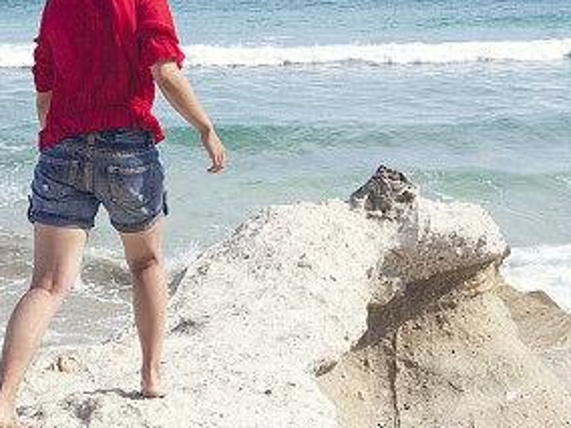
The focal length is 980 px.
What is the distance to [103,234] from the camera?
10197 mm

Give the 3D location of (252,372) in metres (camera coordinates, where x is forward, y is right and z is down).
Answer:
(3.42, -0.11, 0.53)

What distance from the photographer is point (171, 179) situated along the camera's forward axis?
12.0 metres

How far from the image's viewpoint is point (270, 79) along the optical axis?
2060 centimetres

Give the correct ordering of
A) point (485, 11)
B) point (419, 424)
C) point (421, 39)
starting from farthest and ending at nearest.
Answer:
point (485, 11), point (421, 39), point (419, 424)

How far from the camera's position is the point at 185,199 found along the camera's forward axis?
11192 mm

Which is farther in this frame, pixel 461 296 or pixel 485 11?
pixel 485 11

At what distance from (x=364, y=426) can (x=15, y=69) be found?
20.5 metres

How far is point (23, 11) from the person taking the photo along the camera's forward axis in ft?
118

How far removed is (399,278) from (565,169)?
8442 millimetres

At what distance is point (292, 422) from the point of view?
320cm

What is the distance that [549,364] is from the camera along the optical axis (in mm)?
4486

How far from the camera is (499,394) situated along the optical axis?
407 centimetres

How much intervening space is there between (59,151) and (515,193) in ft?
29.2

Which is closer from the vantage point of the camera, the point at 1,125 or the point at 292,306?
the point at 292,306

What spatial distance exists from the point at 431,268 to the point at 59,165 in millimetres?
1936

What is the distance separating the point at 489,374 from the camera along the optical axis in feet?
13.7

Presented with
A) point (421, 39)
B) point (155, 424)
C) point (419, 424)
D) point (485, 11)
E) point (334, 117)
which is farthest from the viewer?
point (485, 11)

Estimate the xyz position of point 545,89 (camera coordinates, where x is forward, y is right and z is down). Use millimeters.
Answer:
(18858, 5128, -2443)

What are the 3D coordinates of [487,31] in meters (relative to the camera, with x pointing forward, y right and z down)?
(29.10, 6.16, -5.56)

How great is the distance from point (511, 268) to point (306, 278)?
5.02 m

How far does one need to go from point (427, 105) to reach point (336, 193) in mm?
5828
